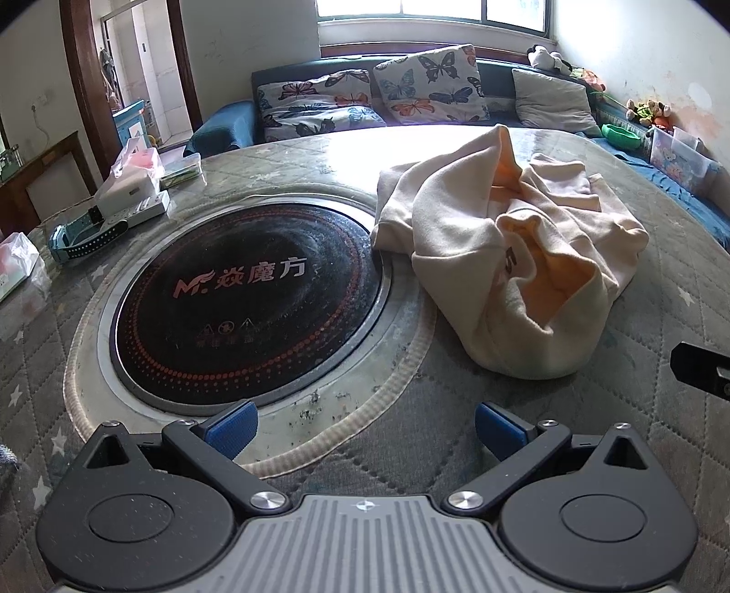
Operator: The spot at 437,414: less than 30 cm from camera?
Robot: yep
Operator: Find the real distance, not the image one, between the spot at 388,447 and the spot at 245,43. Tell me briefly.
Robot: About 217.2 cm.
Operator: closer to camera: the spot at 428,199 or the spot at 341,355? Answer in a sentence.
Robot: The spot at 341,355 sits closer.
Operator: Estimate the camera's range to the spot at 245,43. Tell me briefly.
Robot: Roughly 136.0 cm.
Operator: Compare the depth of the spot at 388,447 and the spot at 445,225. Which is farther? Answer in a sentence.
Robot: I think the spot at 445,225.
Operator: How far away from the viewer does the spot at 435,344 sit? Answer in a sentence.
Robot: The spot at 435,344 sits about 19.4 cm away.
